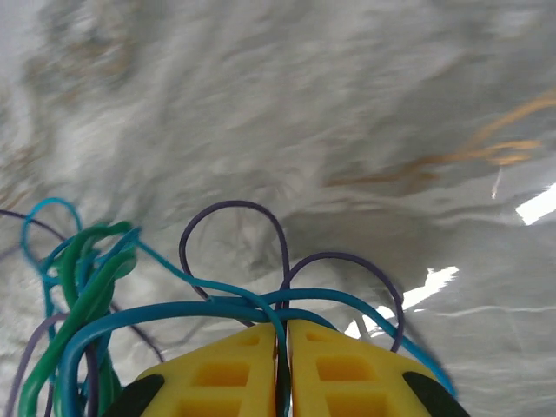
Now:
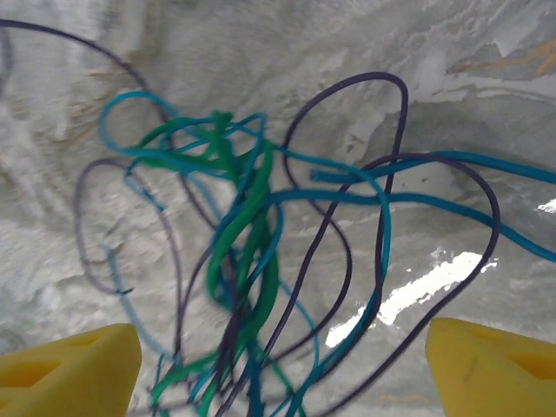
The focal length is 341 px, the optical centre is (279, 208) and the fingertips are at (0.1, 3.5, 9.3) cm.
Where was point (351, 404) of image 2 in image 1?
out of view
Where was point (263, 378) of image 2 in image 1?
out of view
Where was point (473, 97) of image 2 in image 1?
[351, 209]
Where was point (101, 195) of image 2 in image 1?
[19, 279]
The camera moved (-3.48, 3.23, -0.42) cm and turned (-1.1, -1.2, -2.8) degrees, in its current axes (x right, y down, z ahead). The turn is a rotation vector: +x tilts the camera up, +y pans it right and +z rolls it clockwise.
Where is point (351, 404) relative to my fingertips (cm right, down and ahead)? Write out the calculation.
Match in image 1: out of view, so can't triangulate
Depth ≈ 16.2 cm
Right of the camera = (x − centre x) × depth / focal length = (351 − 279) × 16.2 / 341 = 3.4 cm
Down from the camera = (y − centre y) × depth / focal length = (404 − 208) × 16.2 / 341 = 9.3 cm
From the fingertips = (right, down, depth) − fingertips = (3.4, 9.3, 16.2) − (0.1, 3.5, 9.3) = (3.3, 5.8, 6.9) cm
Between the fingers? no
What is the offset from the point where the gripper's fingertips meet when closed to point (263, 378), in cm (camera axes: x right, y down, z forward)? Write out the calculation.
Match in image 1: out of view, so can't triangulate
Depth ≈ 17.7 cm
Right of the camera = (x − centre x) × depth / focal length = (263 − 279) × 17.7 / 341 = -0.8 cm
Down from the camera = (y − centre y) × depth / focal length = (378 − 208) × 17.7 / 341 = 8.8 cm
From the fingertips = (right, down, depth) − fingertips = (-0.8, 8.8, 17.7) − (0.1, 3.5, 9.3) = (-0.9, 5.3, 8.4) cm
Between the fingers? no
